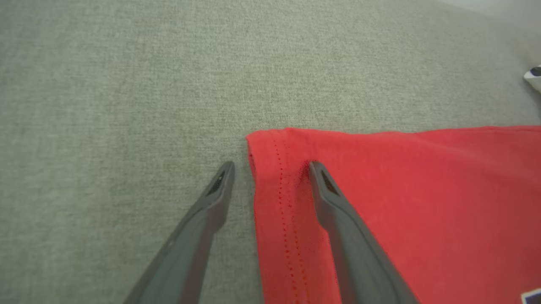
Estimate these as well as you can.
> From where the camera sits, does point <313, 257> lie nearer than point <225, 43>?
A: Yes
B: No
A
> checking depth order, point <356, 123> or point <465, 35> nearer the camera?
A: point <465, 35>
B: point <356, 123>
B
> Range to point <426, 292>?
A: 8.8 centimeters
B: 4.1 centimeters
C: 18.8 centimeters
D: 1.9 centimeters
A
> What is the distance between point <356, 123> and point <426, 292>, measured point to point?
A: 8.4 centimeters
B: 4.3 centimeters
A
